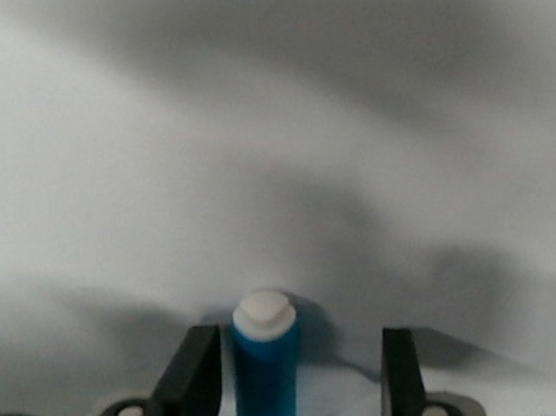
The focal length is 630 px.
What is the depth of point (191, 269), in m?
0.158
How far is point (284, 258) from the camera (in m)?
0.157
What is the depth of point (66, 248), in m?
0.158
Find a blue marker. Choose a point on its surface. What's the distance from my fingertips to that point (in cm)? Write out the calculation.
Where the fingertips would meet: at (304, 366), depth ≈ 16.4 cm
Blue marker: at (264, 333), depth ≈ 14.8 cm
Forward = object depth - fingertip depth = 14.8 - 16.4 = -1.6 cm
Right of the fingertips ≈ -0.8 cm
Down from the fingertips ≈ -1.4 cm
Distance = sqrt(forward^2 + right^2 + down^2) = sqrt((-1.6)^2 + (-0.8)^2 + (-1.4)^2) = 2.3 cm
